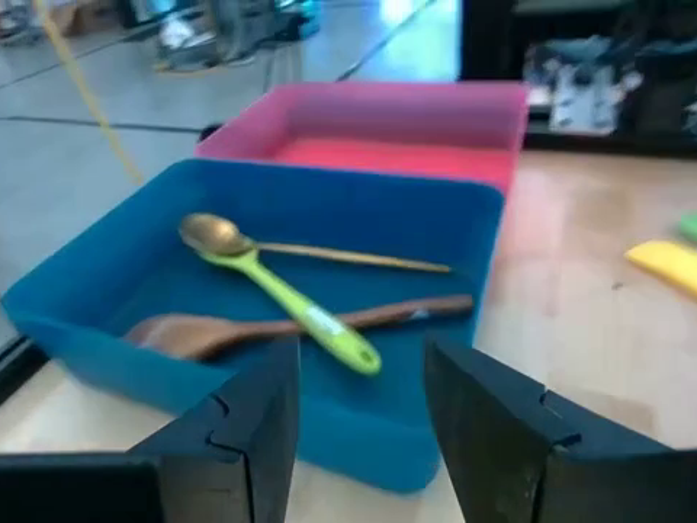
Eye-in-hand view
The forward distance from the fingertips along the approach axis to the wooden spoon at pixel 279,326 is 164 millimeters.
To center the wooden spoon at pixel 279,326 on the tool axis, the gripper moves 32 millimeters to the left and 78 millimeters down.
